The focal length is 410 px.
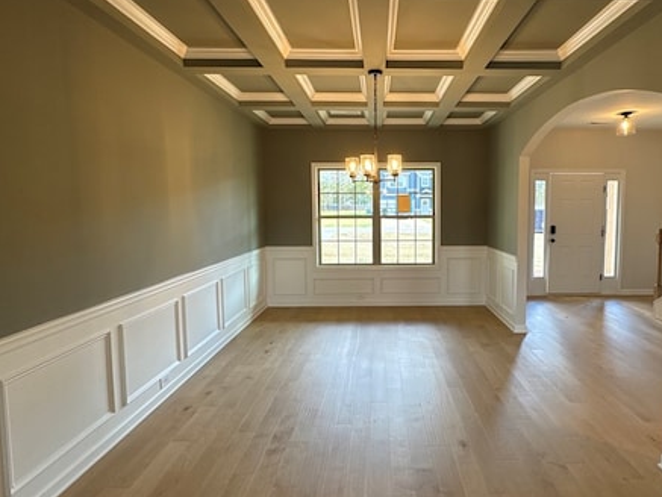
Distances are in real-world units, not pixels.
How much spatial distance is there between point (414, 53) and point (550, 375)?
10.4 feet

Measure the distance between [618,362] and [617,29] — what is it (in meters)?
3.13

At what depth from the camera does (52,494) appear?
2490 mm

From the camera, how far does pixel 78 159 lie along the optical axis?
266 cm

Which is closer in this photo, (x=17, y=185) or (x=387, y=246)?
(x=17, y=185)

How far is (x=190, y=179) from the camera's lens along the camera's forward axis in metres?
4.10

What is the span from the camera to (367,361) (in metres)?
4.18

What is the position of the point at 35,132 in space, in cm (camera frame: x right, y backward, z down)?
(-151, -235, -61)

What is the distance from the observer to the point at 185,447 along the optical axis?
2.91 metres

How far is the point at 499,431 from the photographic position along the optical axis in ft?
9.13

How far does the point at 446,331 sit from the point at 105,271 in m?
3.74

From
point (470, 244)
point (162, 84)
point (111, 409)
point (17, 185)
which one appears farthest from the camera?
point (470, 244)

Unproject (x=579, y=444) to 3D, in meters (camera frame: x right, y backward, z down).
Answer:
(1.66, -2.56, 1.30)

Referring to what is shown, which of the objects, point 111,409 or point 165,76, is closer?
point 111,409

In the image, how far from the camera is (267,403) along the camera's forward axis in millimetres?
3435

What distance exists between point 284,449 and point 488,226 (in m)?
4.64

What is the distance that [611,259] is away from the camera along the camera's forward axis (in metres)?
6.52

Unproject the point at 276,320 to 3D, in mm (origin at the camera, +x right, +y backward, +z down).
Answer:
(-714, -5957, 999)

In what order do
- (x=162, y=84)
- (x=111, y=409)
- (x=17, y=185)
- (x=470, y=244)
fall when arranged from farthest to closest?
(x=470, y=244) > (x=162, y=84) > (x=111, y=409) > (x=17, y=185)

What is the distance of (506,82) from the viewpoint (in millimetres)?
3916

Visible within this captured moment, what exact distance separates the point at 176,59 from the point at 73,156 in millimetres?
1329

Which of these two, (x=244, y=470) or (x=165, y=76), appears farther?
(x=165, y=76)

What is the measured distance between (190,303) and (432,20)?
3.25m
